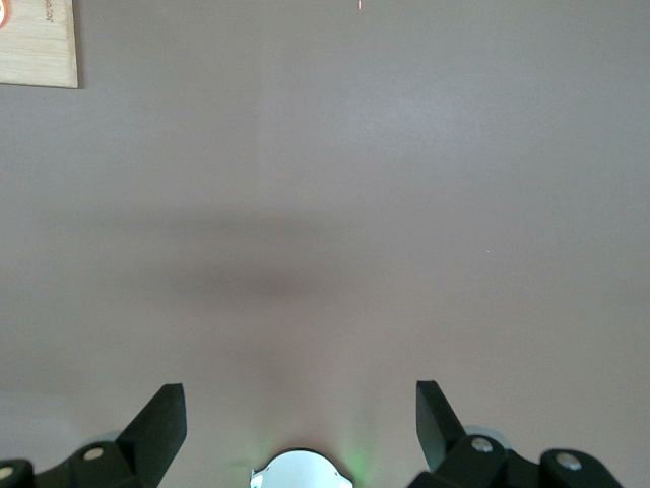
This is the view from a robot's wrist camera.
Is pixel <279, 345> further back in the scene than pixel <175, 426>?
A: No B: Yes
B
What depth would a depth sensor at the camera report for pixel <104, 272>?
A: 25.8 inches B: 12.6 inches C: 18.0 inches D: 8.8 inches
A
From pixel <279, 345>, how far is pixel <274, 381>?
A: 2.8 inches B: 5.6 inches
A
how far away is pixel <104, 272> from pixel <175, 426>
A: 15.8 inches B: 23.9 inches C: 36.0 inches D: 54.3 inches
B
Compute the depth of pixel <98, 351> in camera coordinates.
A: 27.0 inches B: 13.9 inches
A
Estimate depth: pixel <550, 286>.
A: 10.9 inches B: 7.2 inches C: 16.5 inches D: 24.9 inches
D
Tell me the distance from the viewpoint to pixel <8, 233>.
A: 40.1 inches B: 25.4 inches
B
